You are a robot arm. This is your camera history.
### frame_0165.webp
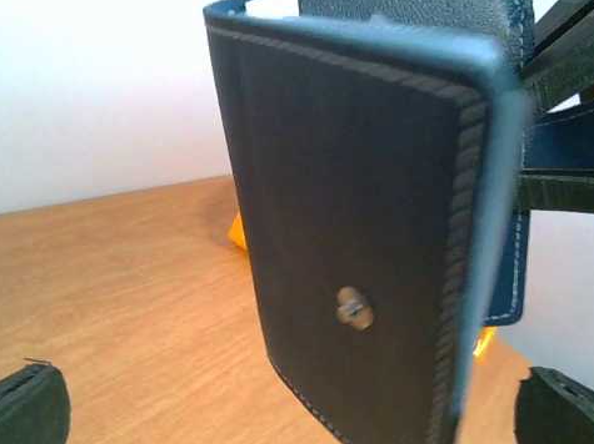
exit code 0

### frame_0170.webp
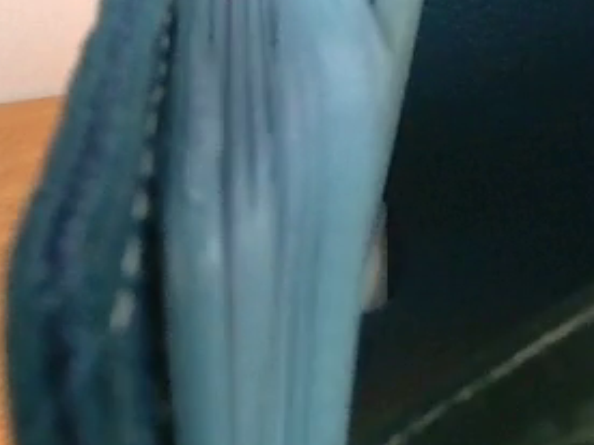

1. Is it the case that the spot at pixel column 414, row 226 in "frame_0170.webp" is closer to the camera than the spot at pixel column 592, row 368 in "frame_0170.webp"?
Nope.
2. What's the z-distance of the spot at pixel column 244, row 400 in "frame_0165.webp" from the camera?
0.469 m.
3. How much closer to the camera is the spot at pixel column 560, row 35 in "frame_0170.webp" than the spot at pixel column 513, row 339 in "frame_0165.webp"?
0.680 m.
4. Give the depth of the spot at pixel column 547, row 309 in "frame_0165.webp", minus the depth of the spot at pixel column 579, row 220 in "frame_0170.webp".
0.637 m.
